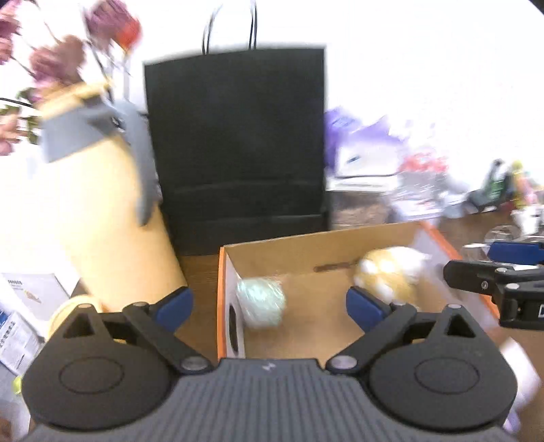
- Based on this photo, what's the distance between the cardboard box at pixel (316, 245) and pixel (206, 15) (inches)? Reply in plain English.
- The cardboard box at pixel (316, 245) and pixel (206, 15) sit about 16.0 in from each other.
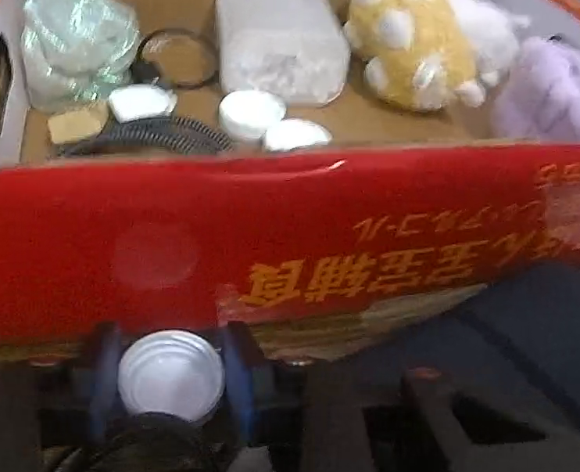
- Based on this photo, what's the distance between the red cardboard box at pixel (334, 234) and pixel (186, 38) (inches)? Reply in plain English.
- The red cardboard box at pixel (334, 234) and pixel (186, 38) sit about 7.9 in from each other.
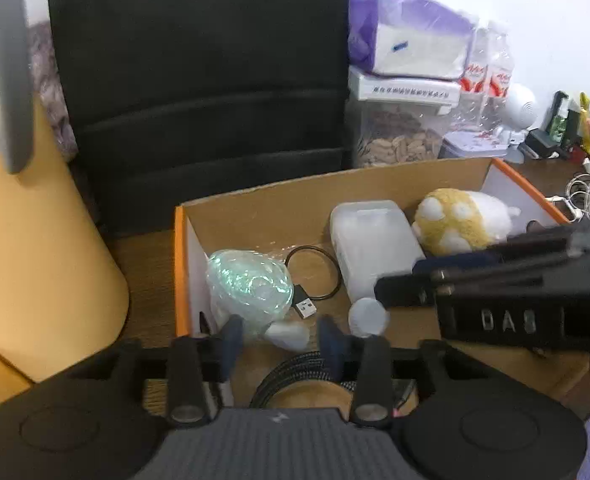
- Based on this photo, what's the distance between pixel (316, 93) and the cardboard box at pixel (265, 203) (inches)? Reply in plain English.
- Pixel (316, 93) and the cardboard box at pixel (265, 203) sit about 4.3 in from each other.
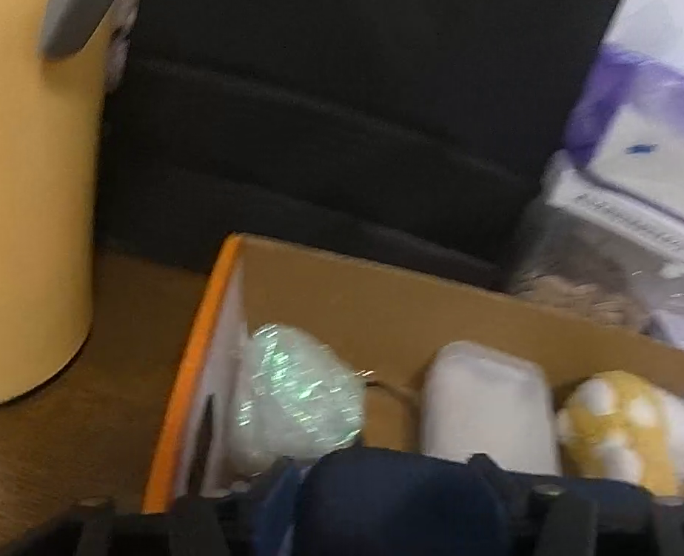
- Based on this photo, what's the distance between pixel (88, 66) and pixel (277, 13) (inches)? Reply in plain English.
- Pixel (88, 66) and pixel (277, 13) sit about 4.6 in from each other.
